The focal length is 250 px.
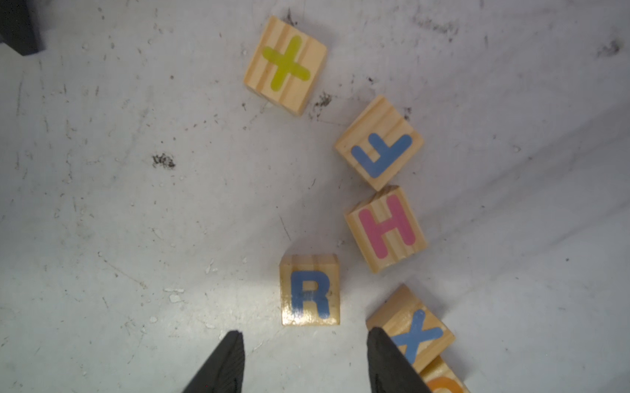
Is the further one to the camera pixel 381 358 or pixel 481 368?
pixel 481 368

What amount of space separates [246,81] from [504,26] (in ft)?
0.41

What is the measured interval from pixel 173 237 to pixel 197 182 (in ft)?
0.11

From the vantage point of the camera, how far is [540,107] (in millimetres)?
130

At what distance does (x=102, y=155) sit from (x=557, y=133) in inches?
9.31

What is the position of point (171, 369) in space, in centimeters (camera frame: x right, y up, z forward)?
(-8.6, -9.6, 14.2)

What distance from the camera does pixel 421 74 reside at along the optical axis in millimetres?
128

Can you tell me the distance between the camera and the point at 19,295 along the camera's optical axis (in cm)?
13.7

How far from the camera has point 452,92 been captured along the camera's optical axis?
0.422 feet

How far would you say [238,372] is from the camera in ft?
0.29

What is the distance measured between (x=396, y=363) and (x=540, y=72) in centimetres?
14.4

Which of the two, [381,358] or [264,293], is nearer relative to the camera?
[381,358]

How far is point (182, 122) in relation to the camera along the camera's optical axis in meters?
0.13

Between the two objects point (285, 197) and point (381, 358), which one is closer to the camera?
point (381, 358)

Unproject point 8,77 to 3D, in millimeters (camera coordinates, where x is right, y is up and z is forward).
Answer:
(-164, 59, 125)

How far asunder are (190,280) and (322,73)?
12.6cm

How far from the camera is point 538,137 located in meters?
0.13

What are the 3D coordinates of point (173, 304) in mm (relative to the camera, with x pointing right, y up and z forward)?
(-82, -58, 138)

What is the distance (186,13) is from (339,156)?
0.10 meters

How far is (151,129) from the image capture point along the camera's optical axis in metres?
0.13

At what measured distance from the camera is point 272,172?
13.1 cm
